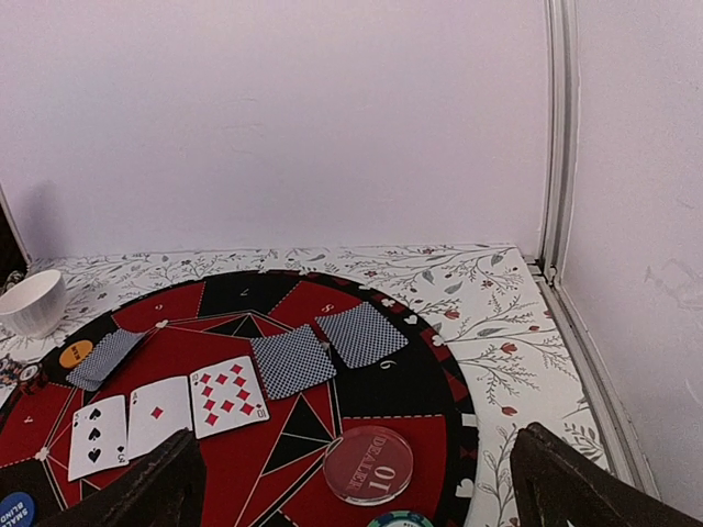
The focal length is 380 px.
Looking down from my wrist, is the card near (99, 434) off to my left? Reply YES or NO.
YES
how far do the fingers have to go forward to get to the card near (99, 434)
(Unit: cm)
10.0 cm
